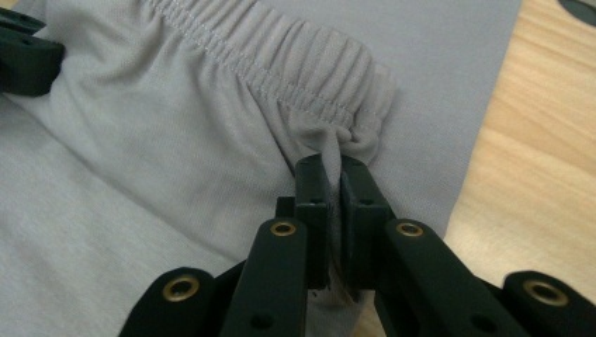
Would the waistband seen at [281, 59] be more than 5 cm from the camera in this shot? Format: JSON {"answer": true}
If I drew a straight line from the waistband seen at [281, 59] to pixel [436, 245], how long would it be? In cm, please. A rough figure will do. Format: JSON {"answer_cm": 8}
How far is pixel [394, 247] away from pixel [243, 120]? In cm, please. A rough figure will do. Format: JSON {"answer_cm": 6}
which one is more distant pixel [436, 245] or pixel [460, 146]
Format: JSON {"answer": "pixel [460, 146]"}
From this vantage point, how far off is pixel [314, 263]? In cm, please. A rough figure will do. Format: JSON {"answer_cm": 8}
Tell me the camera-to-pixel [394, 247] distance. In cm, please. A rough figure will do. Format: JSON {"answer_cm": 6}
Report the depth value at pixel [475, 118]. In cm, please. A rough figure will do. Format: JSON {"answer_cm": 12}
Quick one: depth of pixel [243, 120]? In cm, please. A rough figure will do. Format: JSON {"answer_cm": 10}
